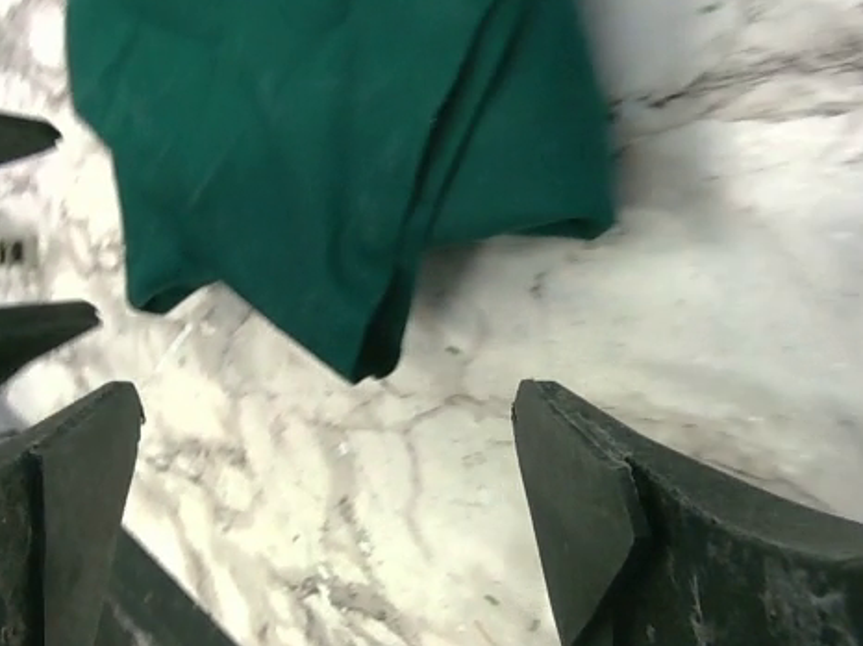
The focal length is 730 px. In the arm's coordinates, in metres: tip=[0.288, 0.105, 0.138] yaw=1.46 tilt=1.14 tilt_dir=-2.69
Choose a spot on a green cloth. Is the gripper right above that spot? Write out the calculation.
Green cloth: pixel (328, 62)
Spot straight below the gripper: (630, 358)
Error right in the image: about -0.068 m
Error up in the image: about 0.097 m
Image right, in the arm's axes = (cos(yaw), sin(yaw)) = (cos(1.46), sin(1.46)) = (0.111, 0.994)
Image up, in the arm's axes = (-sin(yaw), cos(yaw)) = (-0.994, 0.111)
Move = error right * image right + error up * image up = -0.068 * (0.111, 0.994) + 0.097 * (-0.994, 0.111) = (-0.104, -0.057) m
Goal = tip + move = (0.288, 0.105) + (-0.104, -0.057) = (0.184, 0.048) m
Distance to move = sqrt((-0.104)^2 + (-0.057)^2) = 0.119 m
Lined up (within 0.02 m)? 0.119 >= 0.02, so no
